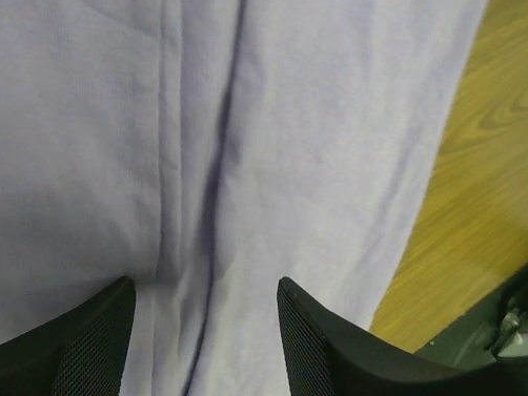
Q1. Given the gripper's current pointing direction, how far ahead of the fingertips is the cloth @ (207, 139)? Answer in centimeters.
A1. approx. 3.7 cm

